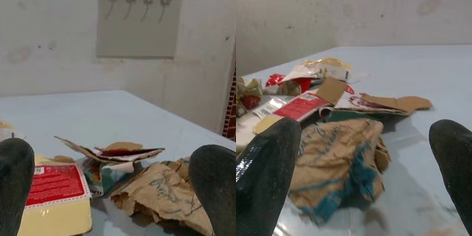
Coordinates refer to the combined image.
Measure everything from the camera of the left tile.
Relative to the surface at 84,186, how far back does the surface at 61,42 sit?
587mm

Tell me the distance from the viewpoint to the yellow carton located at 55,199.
260mm

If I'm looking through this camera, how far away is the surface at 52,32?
853mm

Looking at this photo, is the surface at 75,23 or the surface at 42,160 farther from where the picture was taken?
The surface at 75,23

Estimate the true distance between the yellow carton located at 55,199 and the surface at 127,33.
767mm

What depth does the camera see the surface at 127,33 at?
929mm

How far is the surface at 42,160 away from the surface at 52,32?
614mm

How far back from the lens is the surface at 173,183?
288mm

